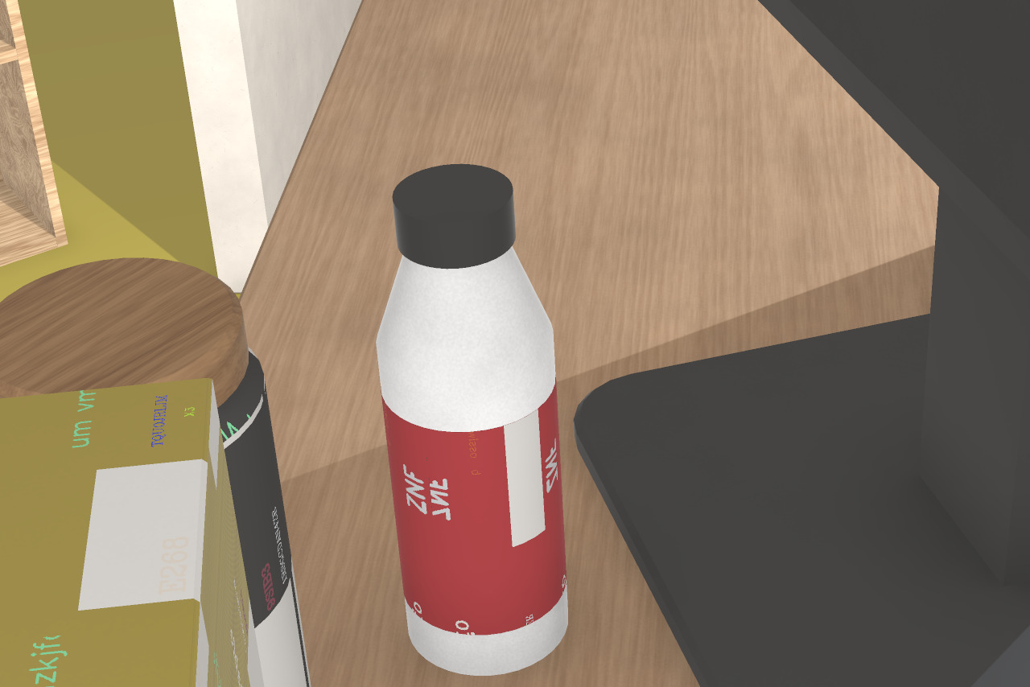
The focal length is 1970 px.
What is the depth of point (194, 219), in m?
2.58
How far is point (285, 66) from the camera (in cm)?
243.1
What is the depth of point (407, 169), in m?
0.80
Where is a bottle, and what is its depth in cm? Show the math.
Location: (471, 429)
Edge pixels: (385, 428), (556, 411)
Apparent span = sqrt((556 - 385)**2 + (428 - 411)**2) = 172 px
Real span ~ 4.5 cm
Depth = focal length * real span / apparent span = 1970 * 4.5 / 172 = 51.5 cm
